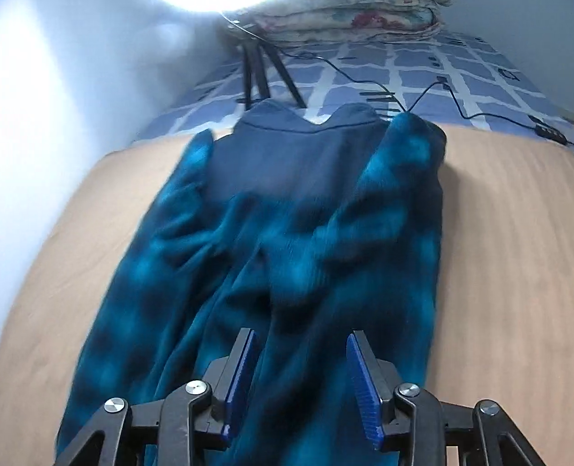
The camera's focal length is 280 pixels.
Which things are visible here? I can see a checked garment, a wooden surface, black gripper parts, a thin black cable, black stand legs, a bed with patterned bedding and folded fabric.
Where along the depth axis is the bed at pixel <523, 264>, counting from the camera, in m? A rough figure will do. Roughly 0.18 meters.
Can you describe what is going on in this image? A dark blue checked garment lies spread out on a light wooden surface, with two black gripper fingers above it and a patterned bed in the background.
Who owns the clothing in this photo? I can't tell from the photo who owns it.
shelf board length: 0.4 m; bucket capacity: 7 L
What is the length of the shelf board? 0.4 m
